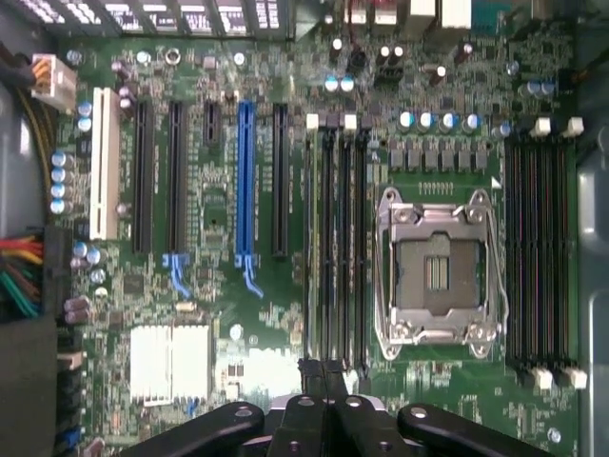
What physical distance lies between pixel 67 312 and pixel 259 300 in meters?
0.111

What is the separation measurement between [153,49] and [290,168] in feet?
0.369

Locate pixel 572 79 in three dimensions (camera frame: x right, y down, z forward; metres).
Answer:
(0.171, -0.098, 0.235)

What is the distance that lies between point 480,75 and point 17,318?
303 millimetres

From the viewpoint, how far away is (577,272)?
23.4cm

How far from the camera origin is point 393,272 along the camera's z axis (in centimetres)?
22.7

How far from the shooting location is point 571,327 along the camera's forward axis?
0.756ft

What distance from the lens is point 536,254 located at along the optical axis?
9.10 inches

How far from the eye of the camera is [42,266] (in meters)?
0.201

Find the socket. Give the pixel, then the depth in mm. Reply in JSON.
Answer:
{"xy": [437, 274], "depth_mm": 228}

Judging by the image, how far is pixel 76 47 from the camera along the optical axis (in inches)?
8.96

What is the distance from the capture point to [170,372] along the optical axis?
214mm

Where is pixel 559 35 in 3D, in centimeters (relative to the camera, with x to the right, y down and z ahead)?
(16.5, -12.7, 23.9)

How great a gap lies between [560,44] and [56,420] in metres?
0.380

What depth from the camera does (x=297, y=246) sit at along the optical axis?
0.228m
